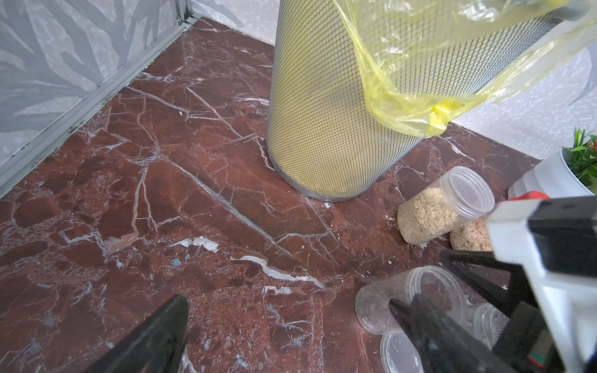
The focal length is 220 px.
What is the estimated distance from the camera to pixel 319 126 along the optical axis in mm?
244

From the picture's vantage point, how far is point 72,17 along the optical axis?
33.1 centimetres

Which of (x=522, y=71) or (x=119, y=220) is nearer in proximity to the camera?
(x=522, y=71)

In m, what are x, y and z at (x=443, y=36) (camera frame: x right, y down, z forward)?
(0.089, -0.086, 0.132)

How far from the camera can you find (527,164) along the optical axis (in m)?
0.59

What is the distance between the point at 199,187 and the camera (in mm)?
311

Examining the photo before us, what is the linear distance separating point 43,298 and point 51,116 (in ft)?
0.92

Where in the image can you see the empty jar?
(379, 305)

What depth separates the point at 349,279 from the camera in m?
0.31

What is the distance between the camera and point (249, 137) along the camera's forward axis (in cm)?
37.7

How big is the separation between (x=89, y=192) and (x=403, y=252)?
44.2 centimetres

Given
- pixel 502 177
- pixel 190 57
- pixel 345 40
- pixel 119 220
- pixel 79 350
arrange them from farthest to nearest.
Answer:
1. pixel 502 177
2. pixel 190 57
3. pixel 119 220
4. pixel 79 350
5. pixel 345 40

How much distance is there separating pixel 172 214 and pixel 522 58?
387 mm

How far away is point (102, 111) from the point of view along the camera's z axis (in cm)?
32.8

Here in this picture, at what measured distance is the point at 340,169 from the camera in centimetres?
28.1

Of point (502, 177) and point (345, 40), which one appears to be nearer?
point (345, 40)

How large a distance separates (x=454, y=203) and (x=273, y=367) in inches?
10.92

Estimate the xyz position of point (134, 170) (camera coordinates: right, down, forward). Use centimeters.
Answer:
(-22.2, -2.1, 29.9)
